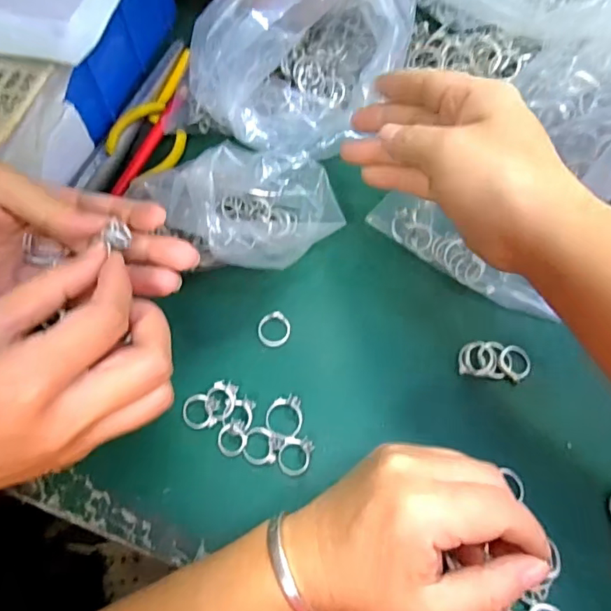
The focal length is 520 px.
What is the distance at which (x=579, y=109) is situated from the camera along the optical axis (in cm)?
34.6

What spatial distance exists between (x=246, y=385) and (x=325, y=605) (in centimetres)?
13.4

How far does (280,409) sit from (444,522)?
13.1 cm

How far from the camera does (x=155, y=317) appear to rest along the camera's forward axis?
22.5 cm

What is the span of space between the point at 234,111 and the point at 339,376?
18.5 cm

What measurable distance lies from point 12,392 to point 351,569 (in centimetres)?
15.8

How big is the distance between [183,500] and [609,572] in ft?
0.792

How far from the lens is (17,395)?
0.588ft

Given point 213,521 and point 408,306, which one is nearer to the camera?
point 213,521

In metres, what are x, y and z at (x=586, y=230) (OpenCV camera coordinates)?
(0.113, -0.030, 0.214)

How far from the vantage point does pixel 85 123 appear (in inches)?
14.42

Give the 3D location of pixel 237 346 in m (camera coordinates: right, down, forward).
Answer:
(-0.045, 0.027, 0.344)

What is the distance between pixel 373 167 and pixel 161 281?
0.469 ft

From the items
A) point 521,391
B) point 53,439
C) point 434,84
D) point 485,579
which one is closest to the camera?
point 53,439

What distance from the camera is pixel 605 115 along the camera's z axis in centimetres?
34.7

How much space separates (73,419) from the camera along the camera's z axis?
19.2cm

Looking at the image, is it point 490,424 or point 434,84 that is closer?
point 434,84

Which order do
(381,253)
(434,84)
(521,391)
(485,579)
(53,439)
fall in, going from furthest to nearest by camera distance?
(381,253) → (521,391) → (434,84) → (485,579) → (53,439)

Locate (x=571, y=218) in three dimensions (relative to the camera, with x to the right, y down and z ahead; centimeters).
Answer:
(10.9, -3.6, 21.7)

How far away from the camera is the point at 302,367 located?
34.2 centimetres

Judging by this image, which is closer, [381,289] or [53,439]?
[53,439]

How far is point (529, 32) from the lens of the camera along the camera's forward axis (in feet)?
1.246

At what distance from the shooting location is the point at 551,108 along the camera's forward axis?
0.348 metres
